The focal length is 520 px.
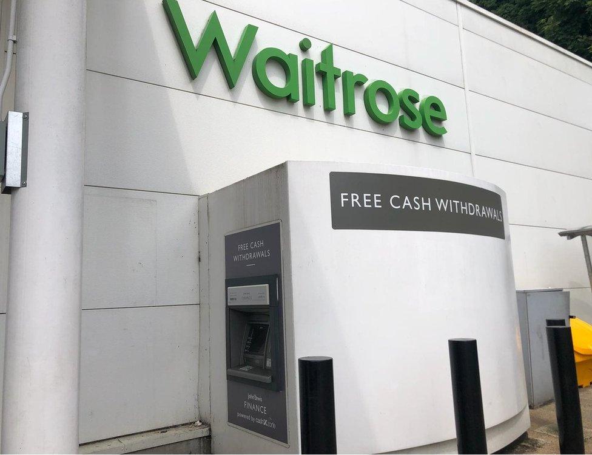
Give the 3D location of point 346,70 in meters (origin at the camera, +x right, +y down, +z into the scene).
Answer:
(0.54, -1.71, 5.65)

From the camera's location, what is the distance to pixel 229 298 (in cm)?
366

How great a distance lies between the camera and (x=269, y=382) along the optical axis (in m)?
3.21

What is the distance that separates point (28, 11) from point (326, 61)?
3290mm

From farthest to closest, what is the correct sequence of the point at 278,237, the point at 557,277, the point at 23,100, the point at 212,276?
1. the point at 557,277
2. the point at 212,276
3. the point at 278,237
4. the point at 23,100

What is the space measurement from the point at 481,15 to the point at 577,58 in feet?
8.60

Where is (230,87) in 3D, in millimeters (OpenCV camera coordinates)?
(-584, -1250, 4660)

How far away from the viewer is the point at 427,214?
3625 millimetres

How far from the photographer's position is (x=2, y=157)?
2564 mm

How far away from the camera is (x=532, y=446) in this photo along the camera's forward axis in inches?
160

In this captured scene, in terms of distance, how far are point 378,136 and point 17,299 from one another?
424cm

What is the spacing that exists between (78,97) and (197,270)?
71.8 inches

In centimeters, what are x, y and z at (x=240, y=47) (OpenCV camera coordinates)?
(-51, -165, 476)

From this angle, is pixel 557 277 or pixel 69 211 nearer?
pixel 69 211

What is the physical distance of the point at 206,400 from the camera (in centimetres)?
398

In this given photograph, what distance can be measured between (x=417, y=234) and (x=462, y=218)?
1.58 ft

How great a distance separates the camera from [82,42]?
2836 millimetres

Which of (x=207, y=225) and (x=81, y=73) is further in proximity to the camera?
(x=207, y=225)

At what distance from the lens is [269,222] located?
3.36 metres

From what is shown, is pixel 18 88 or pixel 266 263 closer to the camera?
pixel 18 88

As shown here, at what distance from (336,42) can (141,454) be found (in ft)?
14.4

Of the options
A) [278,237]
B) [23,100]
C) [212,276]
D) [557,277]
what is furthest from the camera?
[557,277]

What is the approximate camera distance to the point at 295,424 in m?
3.04
